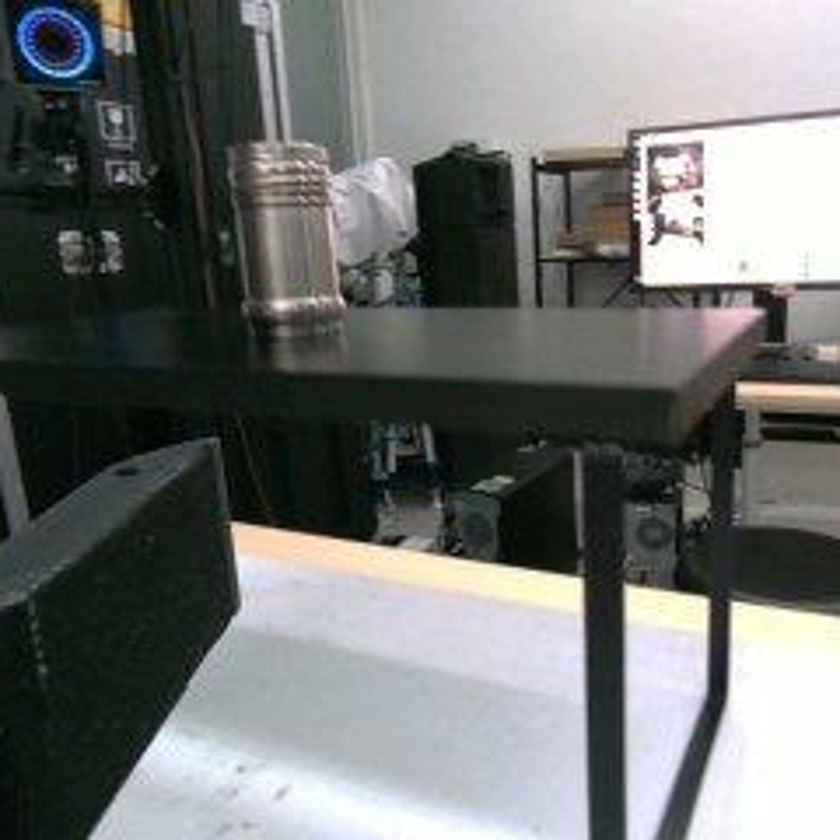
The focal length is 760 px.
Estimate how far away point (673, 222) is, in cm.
169.3
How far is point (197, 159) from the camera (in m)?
1.39
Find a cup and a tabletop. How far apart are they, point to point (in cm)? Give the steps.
Cup: at (285, 239), depth ≈ 31.1 cm
Tabletop: at (491, 372), depth ≈ 22.1 cm
Difference across the image ≈ 10.7 cm
Depth difference = 31.1 - 22.1 = 9.0 cm
Distance = sqrt(difference across the image^2 + depth difference^2) = sqrt(10.7^2 + 9.0^2) = 14.0 cm
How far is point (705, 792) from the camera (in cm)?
35.3
